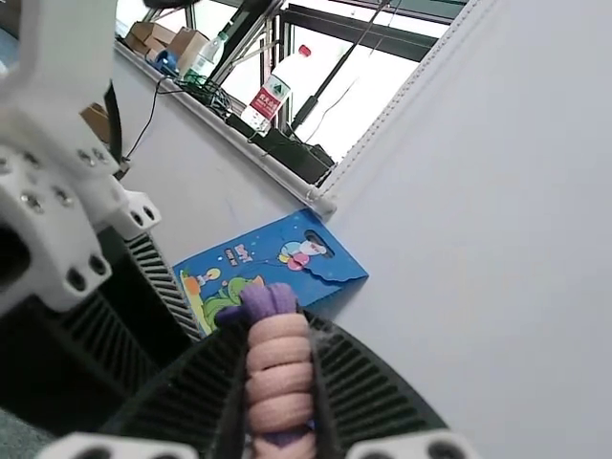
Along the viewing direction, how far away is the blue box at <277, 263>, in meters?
0.658 meters
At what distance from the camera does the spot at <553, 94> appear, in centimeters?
60.0 centimeters
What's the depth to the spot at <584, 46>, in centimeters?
60.5 centimeters
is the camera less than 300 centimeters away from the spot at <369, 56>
yes
